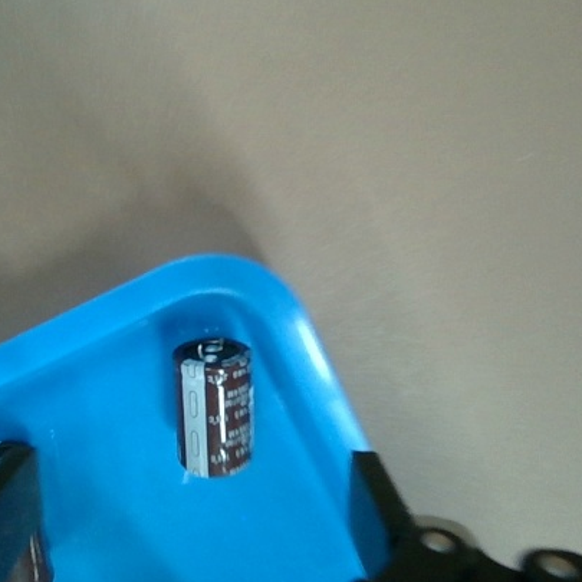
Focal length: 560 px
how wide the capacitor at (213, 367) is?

Roughly 2.8 centimeters

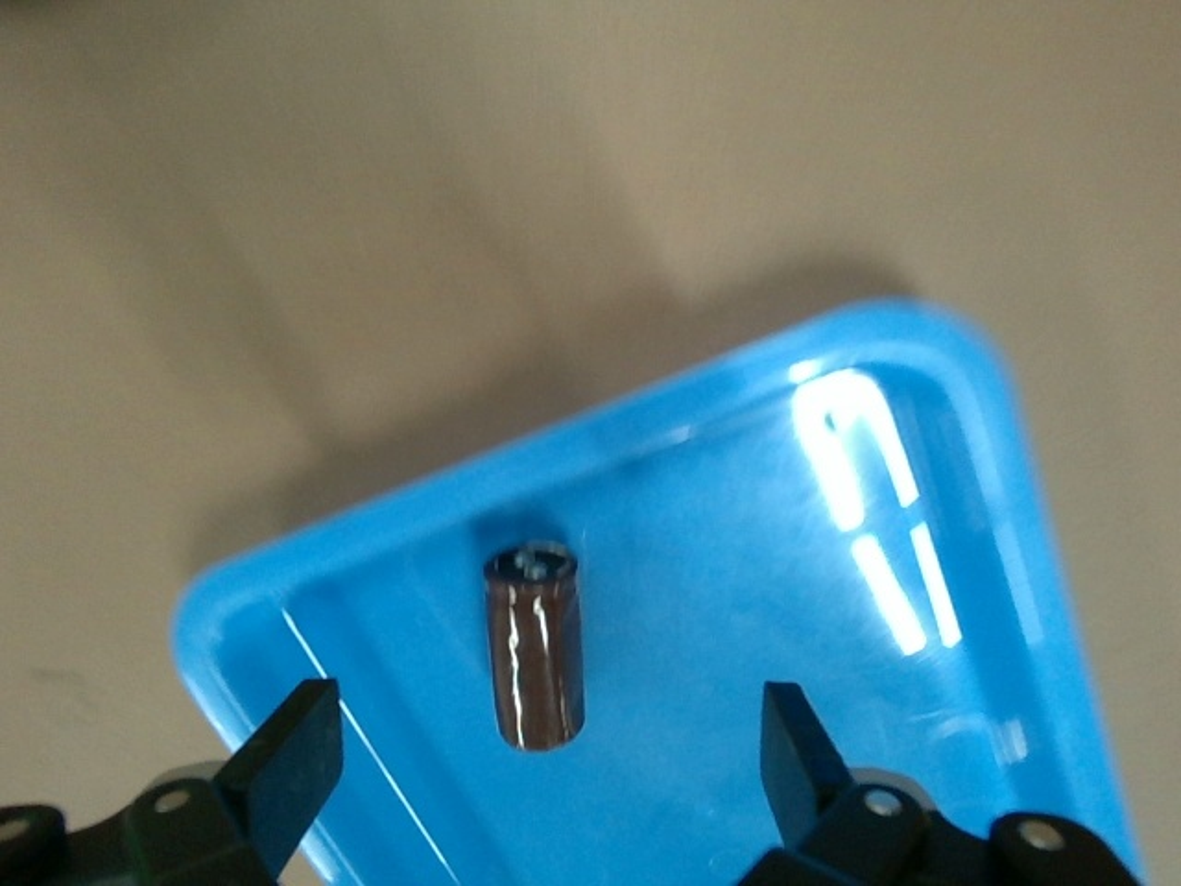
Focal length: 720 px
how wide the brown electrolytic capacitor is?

Roughly 2.6 centimeters

